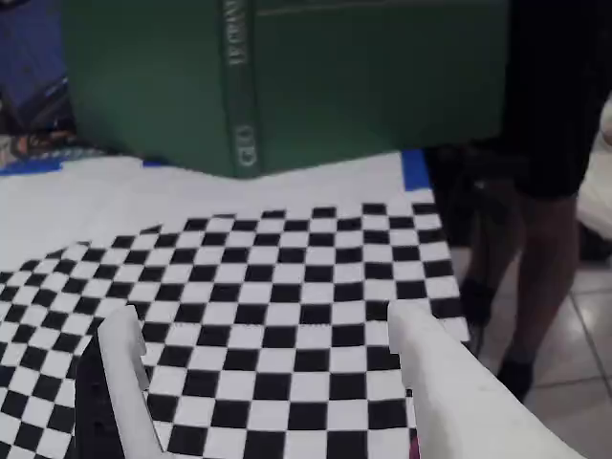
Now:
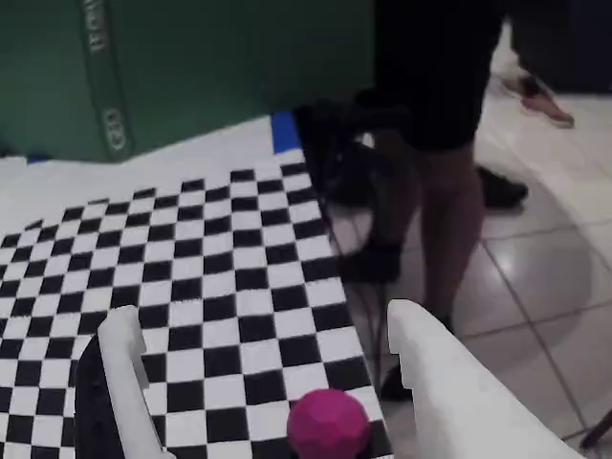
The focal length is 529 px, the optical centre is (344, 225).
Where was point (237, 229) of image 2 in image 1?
[369, 261]
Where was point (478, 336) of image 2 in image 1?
[554, 385]
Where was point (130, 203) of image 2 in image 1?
[259, 221]
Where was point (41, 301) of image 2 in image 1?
[156, 307]
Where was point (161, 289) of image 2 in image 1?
[288, 310]
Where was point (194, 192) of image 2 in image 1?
[326, 219]
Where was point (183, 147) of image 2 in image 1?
[312, 173]
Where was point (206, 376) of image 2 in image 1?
[332, 399]
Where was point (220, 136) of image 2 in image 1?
[350, 167]
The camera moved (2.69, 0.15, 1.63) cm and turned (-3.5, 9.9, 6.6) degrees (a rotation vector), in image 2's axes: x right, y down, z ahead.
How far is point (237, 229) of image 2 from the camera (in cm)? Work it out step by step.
Same point in image 1: (369, 261)
Lens distortion: small
Corrected for the turn = (369, 261) rotated by (3.5, -9.9, -6.6) degrees = (280, 231)
Shift in x = 280 - 237 = 43 px
Pixels from centre = 280 - 344 = -64 px
Depth = (focal length * move right - pixels from centre * move ahead) / shift = (529 * 2.69 - (-64) * 1.63) / 43 = (1423.01 - (-104.32)) / 43 = 1527.33 / 43 = 35.5 cm
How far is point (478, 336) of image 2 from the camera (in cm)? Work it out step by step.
Same point in image 1: (554, 385)
Lens distortion: too large to triangulate
Depth by eye ≈ 116.1 cm
